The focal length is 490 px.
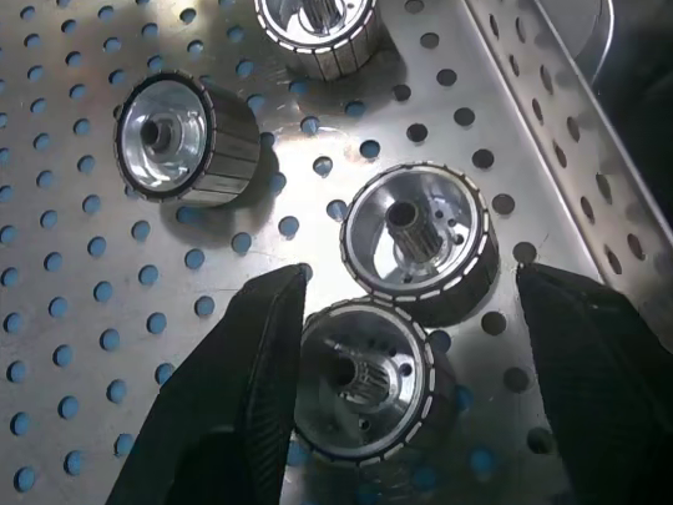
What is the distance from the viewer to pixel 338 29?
140mm

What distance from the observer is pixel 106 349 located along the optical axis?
0.15 meters

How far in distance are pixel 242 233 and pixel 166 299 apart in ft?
0.10

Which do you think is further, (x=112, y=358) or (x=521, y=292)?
(x=112, y=358)

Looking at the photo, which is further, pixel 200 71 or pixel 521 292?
pixel 200 71

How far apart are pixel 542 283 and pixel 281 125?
0.10 metres

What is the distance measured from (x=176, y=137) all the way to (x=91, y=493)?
9.9 cm

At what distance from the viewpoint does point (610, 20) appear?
0.763 feet

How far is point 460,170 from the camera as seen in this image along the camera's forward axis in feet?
0.46

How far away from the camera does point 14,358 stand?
15.3 centimetres

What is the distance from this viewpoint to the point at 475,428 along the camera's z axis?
0.12 m

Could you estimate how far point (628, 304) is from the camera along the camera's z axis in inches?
3.10

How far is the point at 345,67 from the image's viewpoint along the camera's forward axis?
5.87 inches

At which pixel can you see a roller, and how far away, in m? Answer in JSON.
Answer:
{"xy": [362, 382], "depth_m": 0.112}

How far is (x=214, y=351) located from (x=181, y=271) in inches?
3.13

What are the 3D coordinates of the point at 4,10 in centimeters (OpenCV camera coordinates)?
(-13.1, -9.5, 19.3)

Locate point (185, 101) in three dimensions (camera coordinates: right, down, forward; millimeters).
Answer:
(-41, -41, 133)

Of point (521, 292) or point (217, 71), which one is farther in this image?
point (217, 71)
